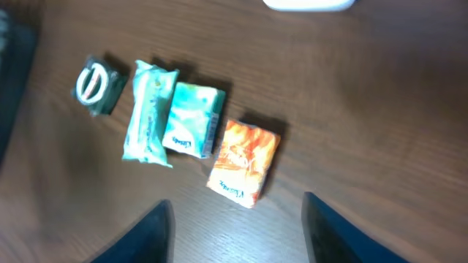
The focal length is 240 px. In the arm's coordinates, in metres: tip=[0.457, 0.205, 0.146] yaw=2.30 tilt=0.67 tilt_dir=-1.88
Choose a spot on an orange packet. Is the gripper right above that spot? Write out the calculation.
Orange packet: at (249, 145)
Going straight down, the gripper lands at: (288, 185)
Offset right in the image ≈ -0.030 m
Offset up in the image ≈ 0.037 m
Image right, in the arm's axes = (cos(yaw), sin(yaw)) = (cos(2.30), sin(2.30)) = (-0.666, 0.746)
Image up, in the arm's axes = (-sin(yaw), cos(yaw)) = (-0.746, -0.666)
Move = offset right × image right + offset up × image up = -0.030 × (-0.666, 0.746) + 0.037 × (-0.746, -0.666) = (-0.008, -0.047) m
Goal = tip + move = (0.457, 0.205) + (-0.008, -0.047) = (0.449, 0.158) m
Length of the move = √((-0.008)² + (-0.047)²) = 0.048 m
Lined up (within 0.02 m)? 0.048 ≥ 0.02, so no
